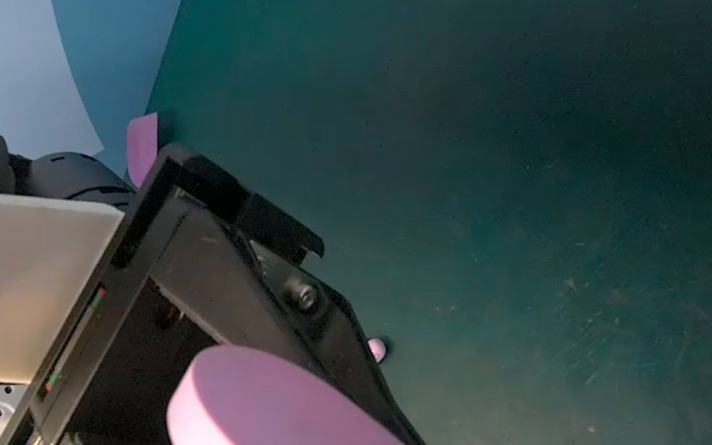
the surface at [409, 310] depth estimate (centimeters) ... 43.0
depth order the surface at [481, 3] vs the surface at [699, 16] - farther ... surface at [481, 3]
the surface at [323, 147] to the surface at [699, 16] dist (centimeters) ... 27.4
